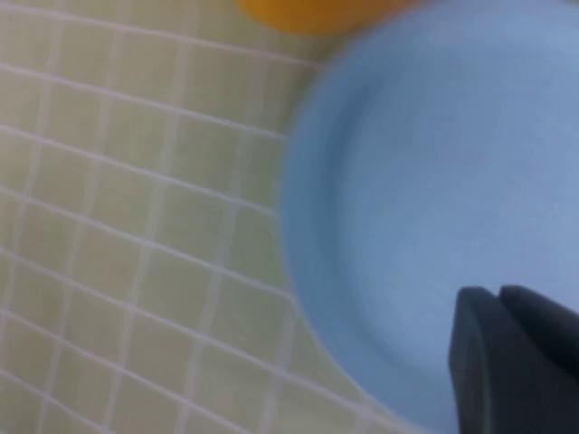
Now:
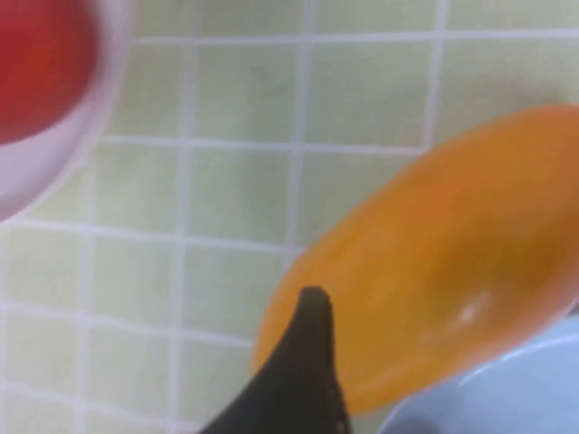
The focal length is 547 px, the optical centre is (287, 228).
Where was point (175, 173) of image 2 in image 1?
out of view
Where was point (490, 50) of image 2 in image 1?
out of view
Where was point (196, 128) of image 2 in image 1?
out of view
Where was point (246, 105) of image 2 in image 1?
out of view
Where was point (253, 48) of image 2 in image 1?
out of view
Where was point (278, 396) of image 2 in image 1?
on the gripper
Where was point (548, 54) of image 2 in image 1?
out of view
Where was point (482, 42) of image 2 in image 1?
out of view
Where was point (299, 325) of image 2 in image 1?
on the gripper
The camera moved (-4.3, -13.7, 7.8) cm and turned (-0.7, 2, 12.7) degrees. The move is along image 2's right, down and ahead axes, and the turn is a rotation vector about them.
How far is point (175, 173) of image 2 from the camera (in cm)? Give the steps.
Match in image 1: out of view, so can't triangulate
Estimated depth ≈ 24.2 cm
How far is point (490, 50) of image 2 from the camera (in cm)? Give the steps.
Match in image 1: out of view, so can't triangulate
Estimated depth ≈ 19.2 cm
